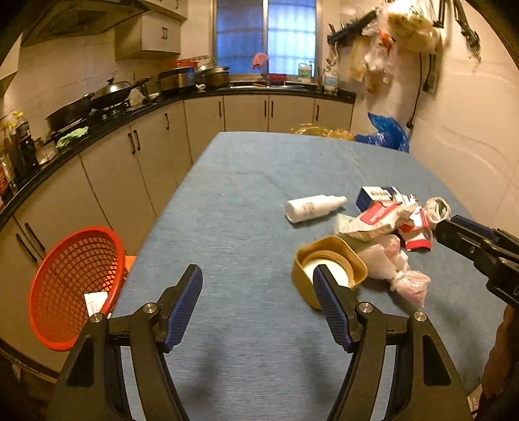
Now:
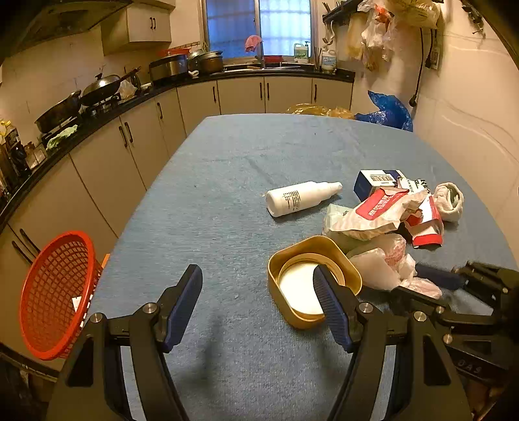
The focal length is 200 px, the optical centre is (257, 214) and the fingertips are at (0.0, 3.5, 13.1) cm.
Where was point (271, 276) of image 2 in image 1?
[298, 266]
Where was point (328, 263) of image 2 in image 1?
[338, 258]
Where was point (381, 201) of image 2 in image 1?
[379, 211]
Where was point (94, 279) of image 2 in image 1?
[124, 271]
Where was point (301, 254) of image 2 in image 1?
[318, 251]
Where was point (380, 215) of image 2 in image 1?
[379, 221]
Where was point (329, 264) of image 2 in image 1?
[339, 259]
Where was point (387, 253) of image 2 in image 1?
[385, 248]
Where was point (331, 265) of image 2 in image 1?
[341, 259]
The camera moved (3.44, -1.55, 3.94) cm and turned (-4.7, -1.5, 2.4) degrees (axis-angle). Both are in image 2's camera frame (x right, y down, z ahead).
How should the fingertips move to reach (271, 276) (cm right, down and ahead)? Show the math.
In image 1: (298, 266)
Lens distortion: small
Without the rotation = (298, 266) rotated by (4.7, 1.5, -2.4) degrees = (305, 247)
Disparity in x = 305 - 271 = 34 px
Pixels from centre = 305 - 257 = 48 px
Depth = (focal length * move right - pixels from centre * move ahead) / disparity = (200 * 3.44 - 48 * 3.94) / 34 = (688 - 189.12) / 34 = 498.88 / 34 = 14.7 cm
Right of the camera = (x - centre x) * depth / focal length = (271 - 257) * 14.7 / 200 = 1.0 cm
Down from the camera = (y - centre y) * depth / focal length = (276 - 214) * 14.7 / 200 = 4.6 cm
From the fingertips = (right, down, depth) - fingertips = (1.0, 4.6, 14.7) - (0.0, 3.5, 13.1) = (1.0, 1.1, 1.6) cm
Is that point where the fingertips would close? maybe
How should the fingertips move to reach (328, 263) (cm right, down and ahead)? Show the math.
In image 1: (338, 258)
Lens distortion: small
Without the rotation = (338, 258) rotated by (4.7, 1.5, -2.4) degrees = (344, 238)
Disparity in y = 238 - 263 = -25 px
Pixels from centre = 238 - 214 = 24 px
Depth = (focal length * move down - pixels from centre * move ahead) / disparity = (200 * (-1.55) - 24 * 3.94) / (-25) = (-310 - 94.56) / (-25) = -404.56 / (-25) = 16.2 cm
Right of the camera ≈ 6.1 cm
Down from the camera ≈ 4.2 cm
From the fingertips = (right, down, depth) - fingertips = (6.1, 4.2, 16.2) - (0.0, 3.5, 13.1) = (6.1, 0.7, 3.1) cm
Is that point where the fingertips would close? no
